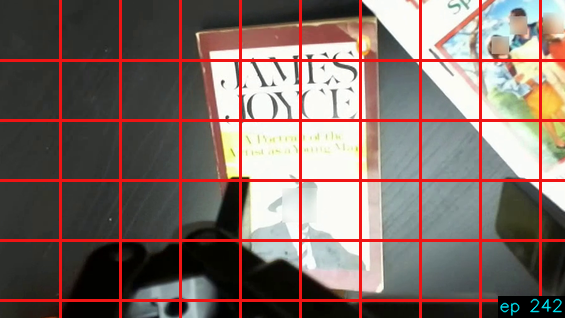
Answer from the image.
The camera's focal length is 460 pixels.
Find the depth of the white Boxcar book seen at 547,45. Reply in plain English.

The white Boxcar book seen at 547,45 lies at roughly 10.0 in from the camera.

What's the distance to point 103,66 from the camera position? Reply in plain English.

The depth of point 103,66 is 11.6 in.

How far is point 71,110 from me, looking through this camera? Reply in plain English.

Point 71,110 has a depth from the camera of 12.2 in.

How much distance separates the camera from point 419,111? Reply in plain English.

The z-distance from the camera to point 419,111 is 11.3 in.

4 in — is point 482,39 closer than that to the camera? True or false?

False

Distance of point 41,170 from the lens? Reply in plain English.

Looking through the camera, point 41,170 is about 13.0 in away.

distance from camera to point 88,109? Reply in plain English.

The scene depth at point 88,109 is 12.1 in.

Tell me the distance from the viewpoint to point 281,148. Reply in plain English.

In this image, the depth of point 281,148 is roughly 11.9 in.

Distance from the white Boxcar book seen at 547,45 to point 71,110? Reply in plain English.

The direct distance between point 71,110 and the white Boxcar book seen at 547,45 works out to 11.7 in.

